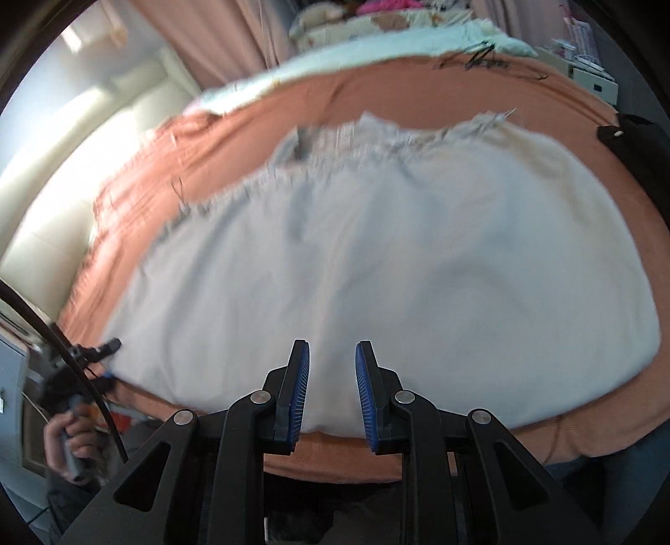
### Out of the spot at pixel (138, 144) and the spot at pixel (257, 412), which one is the farther away?
Farther: the spot at pixel (138, 144)

### what depth is the spot at pixel (137, 127) at
Maybe 35.5 inches.

### How far do you reckon the spot at pixel (137, 127) is from the spot at pixel (213, 439)?
roughly 63.0 inches

### Tell me how far into the scene the spot at pixel (384, 428) sits, measured from the camera.
I'd estimate 2.8 inches.

### is the spot at pixel (391, 444) closer than 5 inches to the camera
yes

### How far back from the lens is the spot at pixel (381, 408)?
Somewhere near 3.0 inches.

### Checking: how far is the spot at pixel (213, 439) from my camera right now?
2.5 inches.

